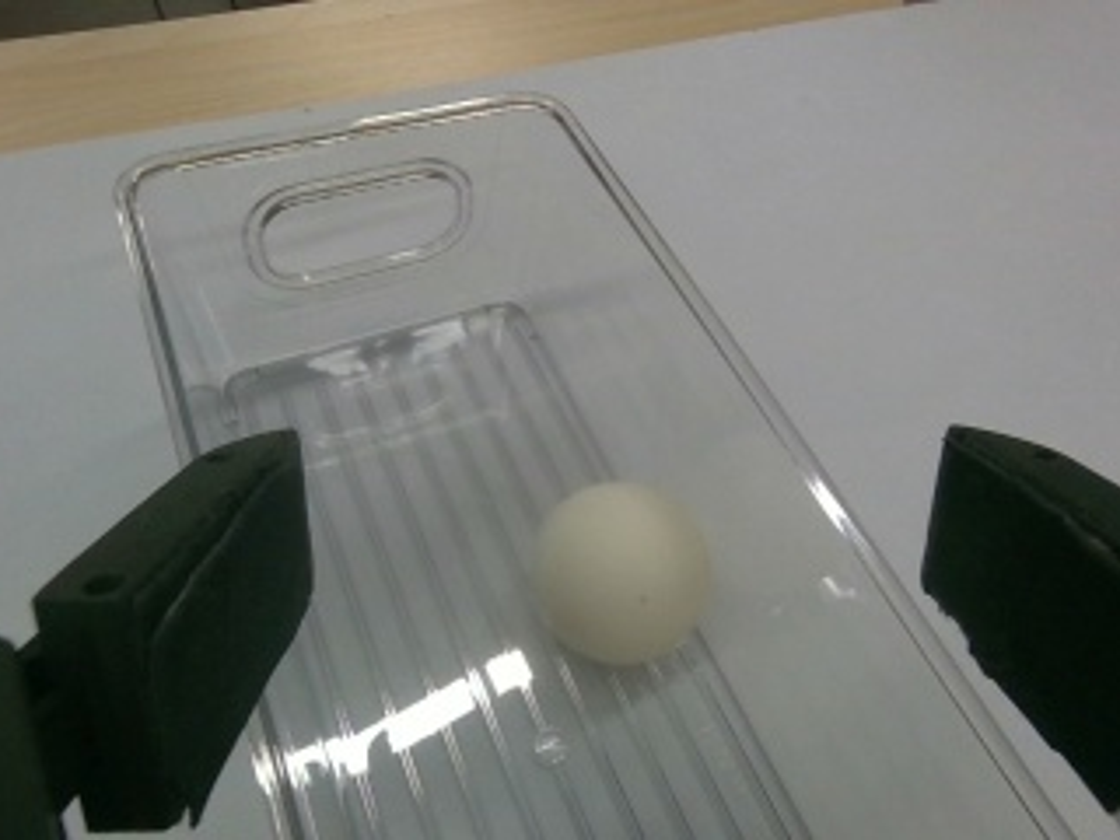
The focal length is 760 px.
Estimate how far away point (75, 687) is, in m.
0.062
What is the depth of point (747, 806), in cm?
17.1
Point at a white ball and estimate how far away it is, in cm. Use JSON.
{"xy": [624, 572], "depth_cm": 15.6}
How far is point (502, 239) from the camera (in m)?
0.253
